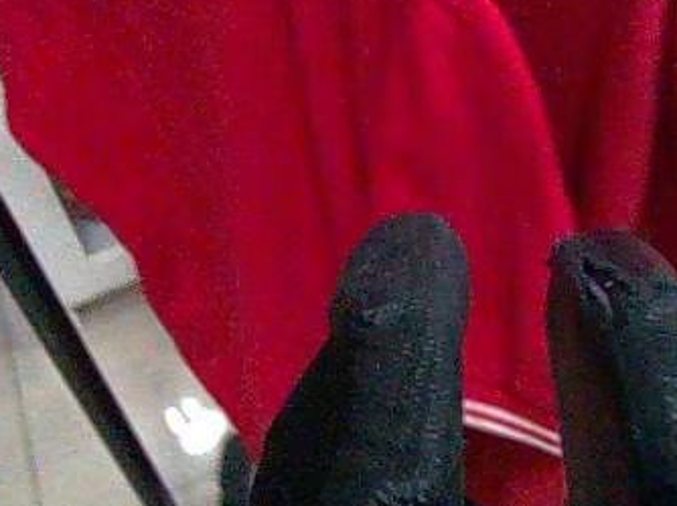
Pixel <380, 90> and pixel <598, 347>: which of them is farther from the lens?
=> Pixel <380, 90>.
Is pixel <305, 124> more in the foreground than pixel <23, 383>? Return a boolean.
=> True
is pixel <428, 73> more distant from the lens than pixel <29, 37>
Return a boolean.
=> False
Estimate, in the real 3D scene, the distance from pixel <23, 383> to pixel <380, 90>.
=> 94.0cm.
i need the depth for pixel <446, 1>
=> 22.4cm.
